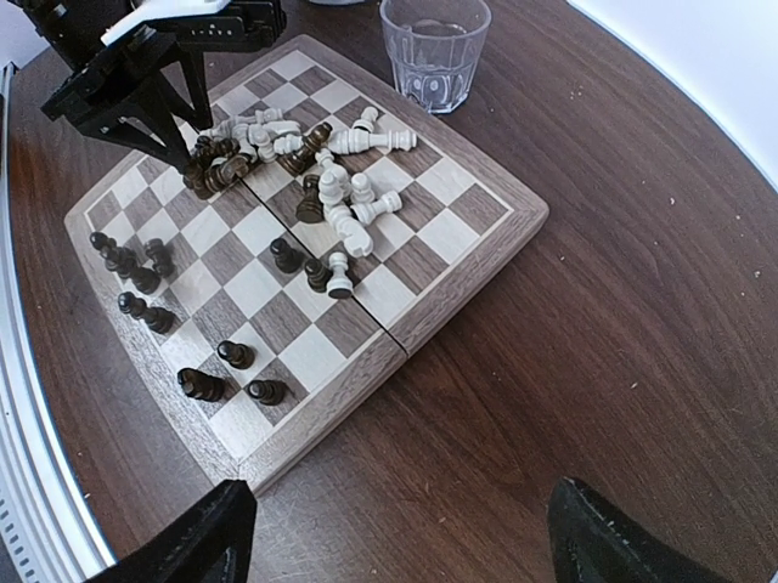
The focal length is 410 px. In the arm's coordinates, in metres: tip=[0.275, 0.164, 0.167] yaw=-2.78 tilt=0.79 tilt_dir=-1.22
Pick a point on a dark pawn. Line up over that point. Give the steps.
Dark pawn: at (236, 355)
Going straight down, the gripper lands at: (400, 471)
Gap right in the picture ≈ -0.091 m
Gap up in the picture ≈ 0.064 m
Picture right, in the arm's axes = (cos(yaw), sin(yaw)) = (cos(-2.78), sin(-2.78)) = (-0.935, -0.354)
Picture up, in the arm's axes = (-sin(yaw), cos(yaw)) = (0.354, -0.935)
Move = gap right × picture right + gap up × picture up = -0.091 × (-0.935, -0.354) + 0.064 × (0.354, -0.935) = (0.108, -0.028) m
New position = tip + move = (0.275, 0.164) + (0.108, -0.028) = (0.383, 0.136) m
Distance to move = √(0.108² + (-0.028)²) = 0.112 m
Already lined up (within 0.02 m)? 0.112 ≥ 0.02, so no
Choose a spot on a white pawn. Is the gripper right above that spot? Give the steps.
White pawn: at (338, 286)
Going straight down, the gripper lands at: (400, 471)
Gap right in the picture ≈ -0.034 m
Gap up in the picture ≈ 0.106 m
Picture right, in the arm's axes = (cos(yaw), sin(yaw)) = (cos(-2.78), sin(-2.78)) = (-0.935, -0.354)
Picture up, in the arm's axes = (-sin(yaw), cos(yaw)) = (0.354, -0.935)
Move = gap right × picture right + gap up × picture up = -0.034 × (-0.935, -0.354) + 0.106 × (0.354, -0.935) = (0.069, -0.087) m
New position = tip + move = (0.275, 0.164) + (0.069, -0.087) = (0.344, 0.077) m
Distance to move = √(0.069² + (-0.087)²) = 0.111 m
Lined up (within 0.02 m)? 0.111 ≥ 0.02, so no
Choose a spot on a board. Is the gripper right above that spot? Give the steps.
Board: at (468, 215)
Going straight down, the gripper lands at: (400, 471)
Gap right in the picture ≈ 0.049 m
Gap up in the picture ≈ 0.161 m
Picture right, in the arm's axes = (cos(yaw), sin(yaw)) = (cos(-2.78), sin(-2.78)) = (-0.935, -0.354)
Picture up, in the arm's axes = (-sin(yaw), cos(yaw)) = (0.354, -0.935)
Move = gap right × picture right + gap up × picture up = 0.049 × (-0.935, -0.354) + 0.161 × (0.354, -0.935) = (0.011, -0.168) m
New position = tip + move = (0.275, 0.164) + (0.011, -0.168) = (0.286, -0.004) m
Distance to move = √(0.011² + (-0.168)²) = 0.168 m
Lined up (within 0.02 m)? 0.168 ≥ 0.02, so no
